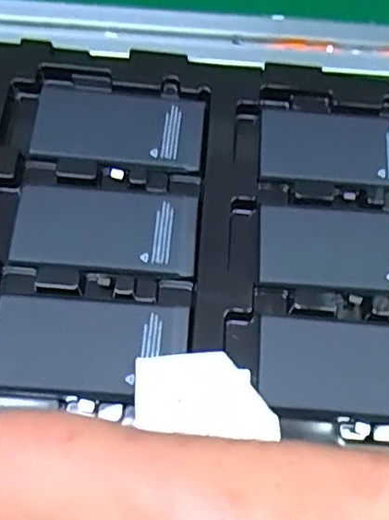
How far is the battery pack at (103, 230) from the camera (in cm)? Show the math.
Edge pixels: (14, 221), (195, 238)
Physical size ≈ 8.9 cm
Size in the image = √((195 − 14)² + (238 − 221)²) = 182 px
Focal length ≈ 590 px
Depth = focal length × physical size / size in the image = 590 × 8.9 / 182 = 28.9 cm
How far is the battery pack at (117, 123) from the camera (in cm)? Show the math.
Edge pixels: (34, 119), (203, 138)
Physical size ≈ 9.0 cm
Size in the image = √((203 − 34)² + (138 − 119)²) = 170 px
Depth = focal length × physical size / size in the image = 590 × 9.0 / 170 = 31.2 cm
